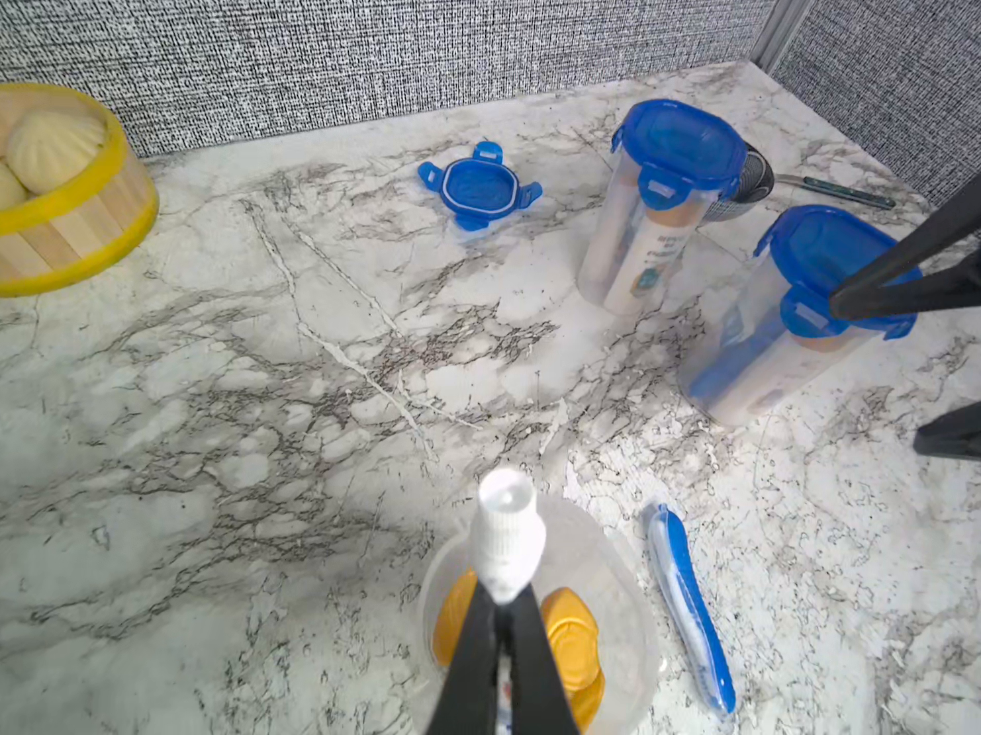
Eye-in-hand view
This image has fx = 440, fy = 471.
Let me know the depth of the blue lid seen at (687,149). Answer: Approx. 29.1 centimetres.
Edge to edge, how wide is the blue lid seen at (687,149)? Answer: Approx. 8.3 centimetres.
